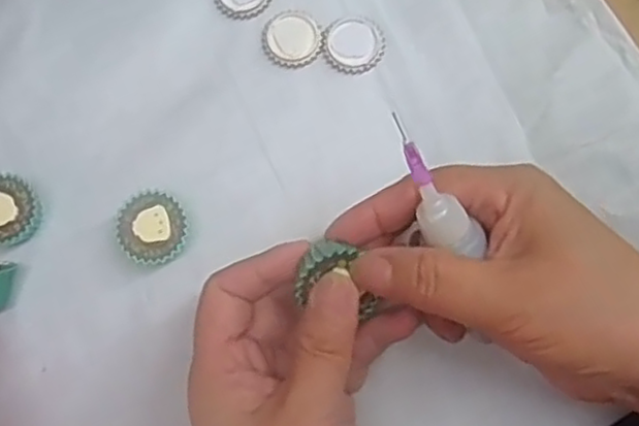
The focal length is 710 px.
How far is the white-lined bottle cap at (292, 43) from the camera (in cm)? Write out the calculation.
Opposite edges: (262, 40), (322, 40)
Physical size ≈ 3.0 cm
Size in pixels = 322 − 262 = 60 px
Distance = focal length × physical size / size in pixels = 710 × 3.0 / 60 = 35.5 cm
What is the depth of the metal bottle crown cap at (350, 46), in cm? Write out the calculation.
Opposite edges: (323, 46), (384, 46)
Physical size ≈ 3.0 cm
Size in pixels = 384 − 323 = 61 px
Distance = focal length × physical size / size in pixels = 710 × 3.0 / 61 = 34.9 cm
